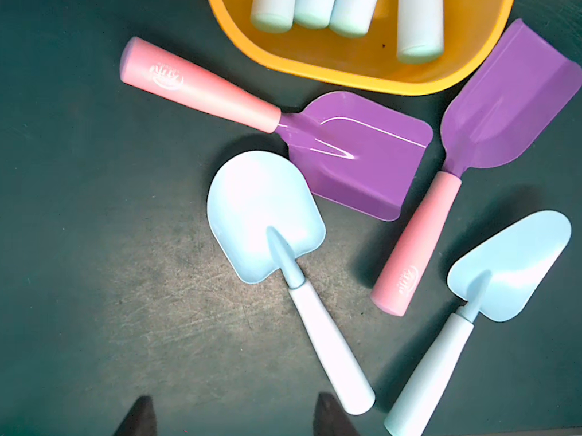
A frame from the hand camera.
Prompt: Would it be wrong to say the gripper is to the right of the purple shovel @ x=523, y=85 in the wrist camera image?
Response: yes

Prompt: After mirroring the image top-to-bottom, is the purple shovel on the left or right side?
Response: right

